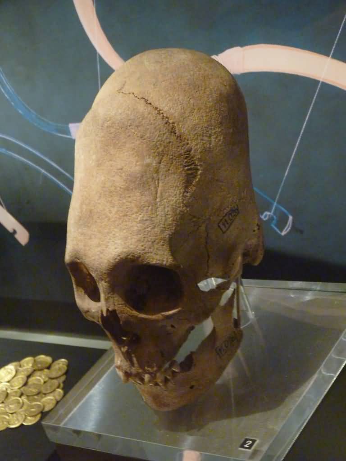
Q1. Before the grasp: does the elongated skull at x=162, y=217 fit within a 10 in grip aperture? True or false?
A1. true

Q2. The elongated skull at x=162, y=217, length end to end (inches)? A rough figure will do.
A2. 9 in

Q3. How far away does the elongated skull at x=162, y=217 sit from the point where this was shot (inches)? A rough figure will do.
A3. 20 in

